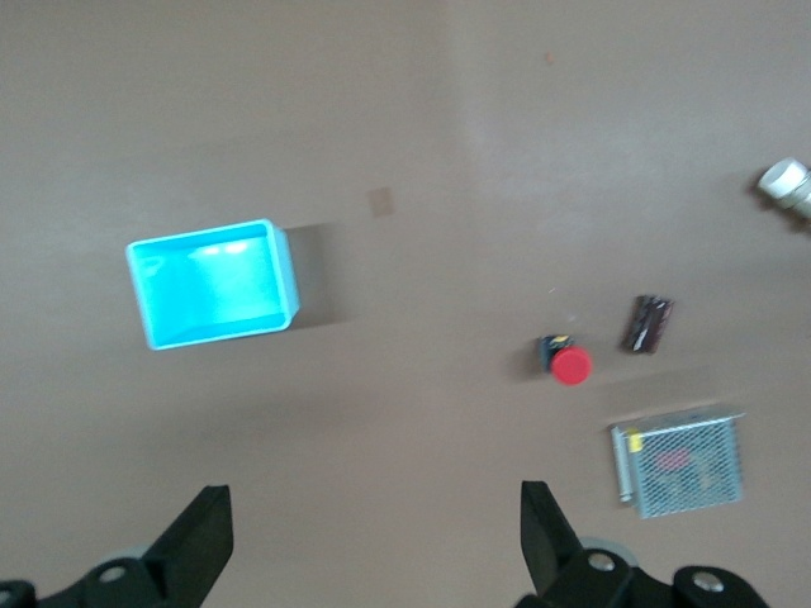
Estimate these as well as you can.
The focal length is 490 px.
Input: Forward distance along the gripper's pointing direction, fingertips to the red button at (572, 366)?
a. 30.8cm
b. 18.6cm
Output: a
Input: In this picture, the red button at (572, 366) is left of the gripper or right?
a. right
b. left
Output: a
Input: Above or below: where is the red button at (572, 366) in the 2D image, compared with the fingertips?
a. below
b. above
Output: b
